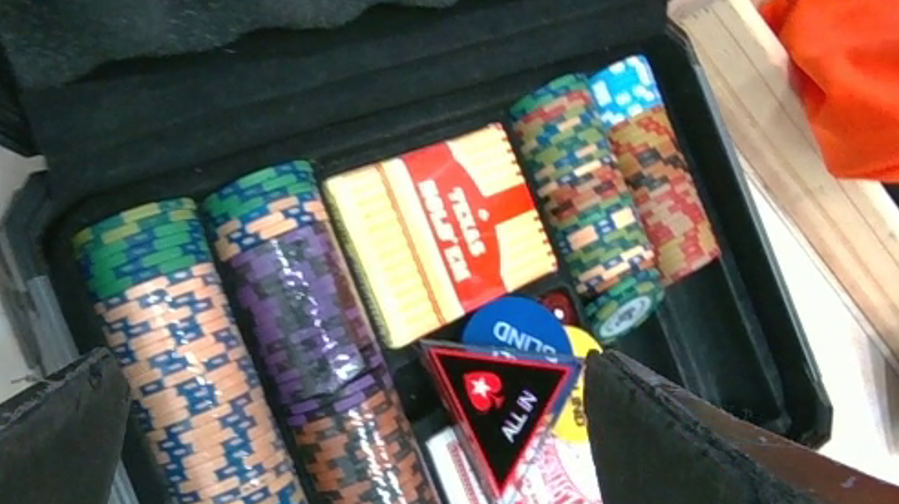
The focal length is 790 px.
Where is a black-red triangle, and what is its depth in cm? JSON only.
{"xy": [503, 415], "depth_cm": 29.0}
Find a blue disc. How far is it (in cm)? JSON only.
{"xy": [514, 324], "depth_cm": 31.0}
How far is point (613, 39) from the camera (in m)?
0.34
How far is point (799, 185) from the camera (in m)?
0.45
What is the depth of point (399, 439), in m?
0.26
